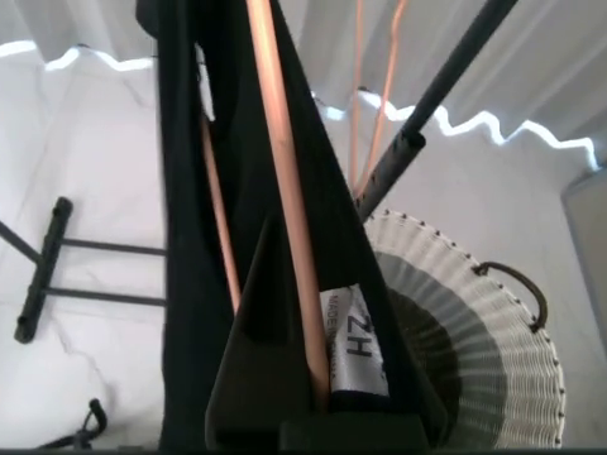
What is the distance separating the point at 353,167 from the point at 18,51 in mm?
1132

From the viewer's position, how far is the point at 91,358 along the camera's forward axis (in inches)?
37.65

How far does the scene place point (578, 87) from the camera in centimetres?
125.9

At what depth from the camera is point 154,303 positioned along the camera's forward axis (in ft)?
3.409

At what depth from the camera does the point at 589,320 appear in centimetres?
128.9

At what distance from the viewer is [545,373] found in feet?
2.368

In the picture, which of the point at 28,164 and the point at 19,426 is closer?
the point at 19,426

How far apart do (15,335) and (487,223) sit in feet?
4.562

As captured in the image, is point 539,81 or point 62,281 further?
point 539,81

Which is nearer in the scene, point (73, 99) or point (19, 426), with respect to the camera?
point (19, 426)

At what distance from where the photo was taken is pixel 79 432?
881 millimetres

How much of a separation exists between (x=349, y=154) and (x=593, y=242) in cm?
80.6

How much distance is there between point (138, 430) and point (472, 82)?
1.344 metres

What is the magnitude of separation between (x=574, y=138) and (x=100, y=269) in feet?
5.307

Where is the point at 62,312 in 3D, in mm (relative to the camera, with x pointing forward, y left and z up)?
(980, 616, -219)

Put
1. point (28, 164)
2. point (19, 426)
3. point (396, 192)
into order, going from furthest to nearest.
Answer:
1. point (396, 192)
2. point (28, 164)
3. point (19, 426)

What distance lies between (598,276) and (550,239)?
0.165 meters

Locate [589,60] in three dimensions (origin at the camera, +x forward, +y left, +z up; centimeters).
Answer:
(114.3, -75.7, 44.6)

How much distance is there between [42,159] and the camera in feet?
3.684

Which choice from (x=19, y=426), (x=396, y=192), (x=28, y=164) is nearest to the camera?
(x=19, y=426)

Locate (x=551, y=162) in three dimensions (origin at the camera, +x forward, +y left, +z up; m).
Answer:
(1.515, -0.874, 0.231)

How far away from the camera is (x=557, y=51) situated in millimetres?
1126

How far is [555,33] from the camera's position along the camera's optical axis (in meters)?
1.072
